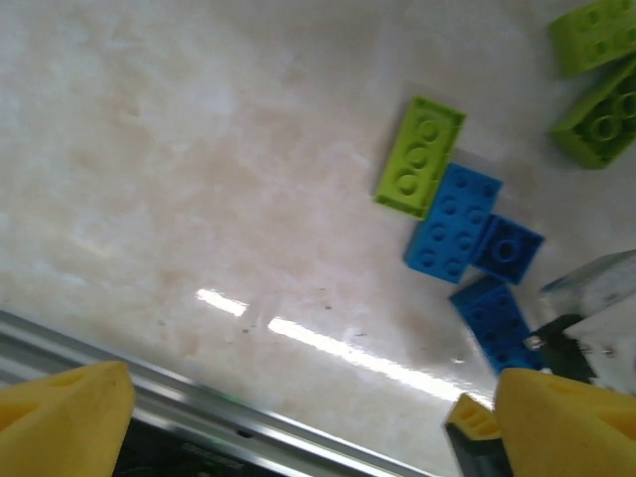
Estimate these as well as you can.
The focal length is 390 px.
- Moving the blue brick @ <444, 240> away from the photo's centre by pulling: which side is the puller on, right or left?
= right
- Moving your eyes upward from the bottom of the picture, which do you hit first: the blue brick @ <444, 240> or the lime green plastic brick @ <420, 154>?
= the blue brick
- Between the lime green plastic brick @ <420, 154> and the lime green lego @ <597, 129>, which would min() with key set to pixel x return, the lime green plastic brick @ <420, 154> or the lime green lego @ <597, 129>?
= the lime green plastic brick
- Which direction, left or right, would the lime green lego @ <597, 129> need to go to end up on the other side of the lime green plastic brick @ <420, 154> as seen by the camera?
= left
